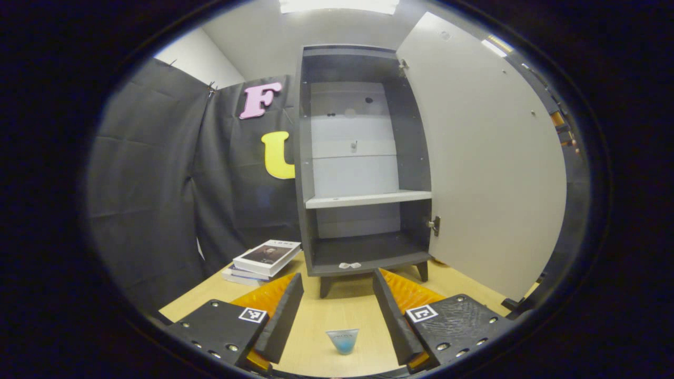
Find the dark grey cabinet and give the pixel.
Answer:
[308,158]

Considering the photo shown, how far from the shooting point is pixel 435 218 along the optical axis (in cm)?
41.3

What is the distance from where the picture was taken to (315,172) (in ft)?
2.354

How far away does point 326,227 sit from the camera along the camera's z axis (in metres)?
0.699

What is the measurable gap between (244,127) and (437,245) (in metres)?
1.223

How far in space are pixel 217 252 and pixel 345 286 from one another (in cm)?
97.3

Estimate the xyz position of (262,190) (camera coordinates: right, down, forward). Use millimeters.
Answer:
(-434, -8, 940)

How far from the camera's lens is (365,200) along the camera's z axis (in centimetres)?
41.6

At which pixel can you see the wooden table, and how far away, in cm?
(347, 316), 34.7 cm

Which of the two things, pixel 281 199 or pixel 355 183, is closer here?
pixel 355 183

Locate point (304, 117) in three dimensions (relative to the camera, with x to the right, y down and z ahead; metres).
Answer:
(-0.101, -0.274, 0.496)

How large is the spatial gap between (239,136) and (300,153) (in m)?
0.803

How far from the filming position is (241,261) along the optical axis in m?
0.525

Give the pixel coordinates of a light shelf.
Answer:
[369,199]

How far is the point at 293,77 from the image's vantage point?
0.966m

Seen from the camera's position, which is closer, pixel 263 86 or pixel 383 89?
pixel 383 89

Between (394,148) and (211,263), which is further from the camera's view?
(211,263)

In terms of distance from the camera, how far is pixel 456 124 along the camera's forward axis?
0.940 feet

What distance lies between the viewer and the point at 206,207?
874 mm

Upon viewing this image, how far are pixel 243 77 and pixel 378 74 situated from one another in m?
2.486
